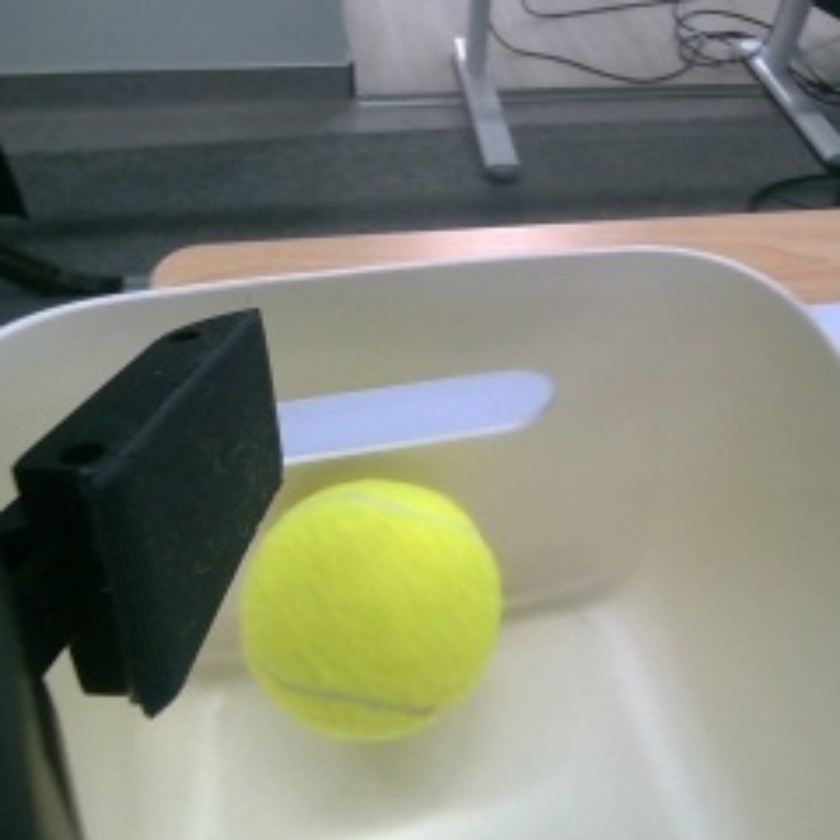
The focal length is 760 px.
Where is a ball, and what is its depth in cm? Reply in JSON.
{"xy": [372, 610], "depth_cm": 19.0}
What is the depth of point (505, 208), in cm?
150.5
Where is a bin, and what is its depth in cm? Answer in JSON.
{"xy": [488, 271], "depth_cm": 17.0}
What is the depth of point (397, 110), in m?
1.666
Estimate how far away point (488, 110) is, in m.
1.631
